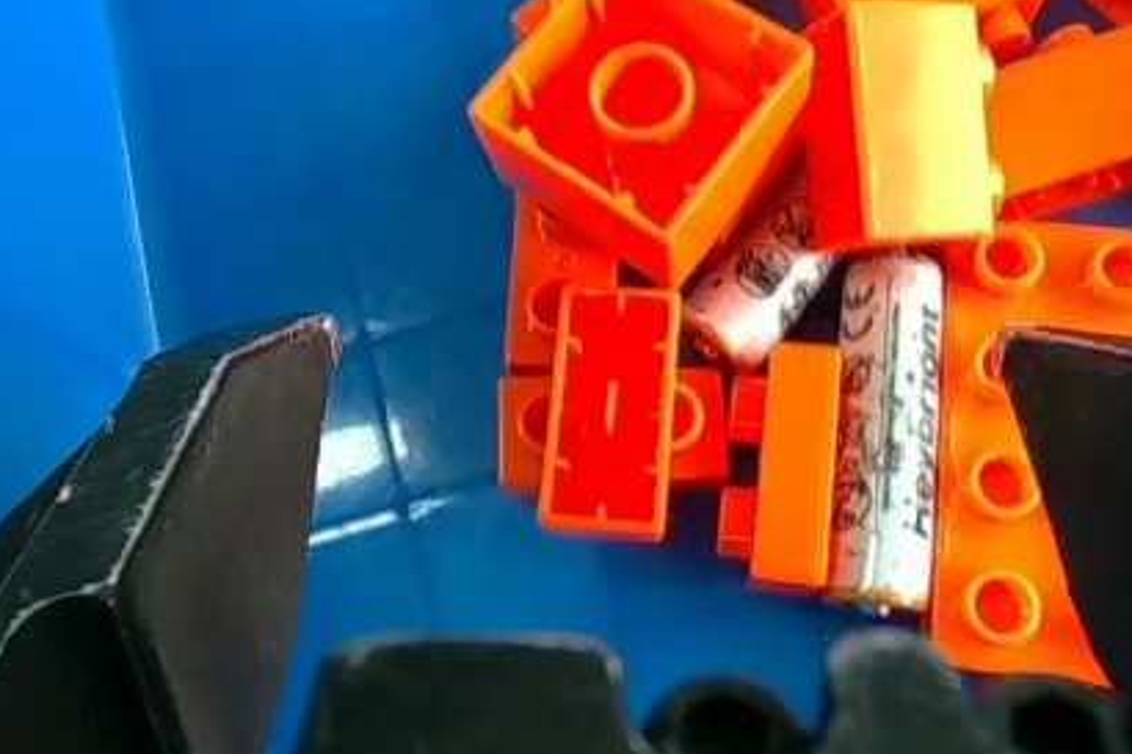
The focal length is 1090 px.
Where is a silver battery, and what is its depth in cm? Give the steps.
Location: (893, 302)
Opposite edges: (880, 609), (895, 253)
Size in pixels = sqrt((895 - 880)^2 + (609 - 253)^2) = 356 px
Actual size: about 4.6 cm
Depth = focal length * actual size / size in pixels = 1090 * 4.6 / 356 = 14.1 cm
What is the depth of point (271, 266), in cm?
16.4
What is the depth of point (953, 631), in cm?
13.2
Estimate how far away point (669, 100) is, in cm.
13.6
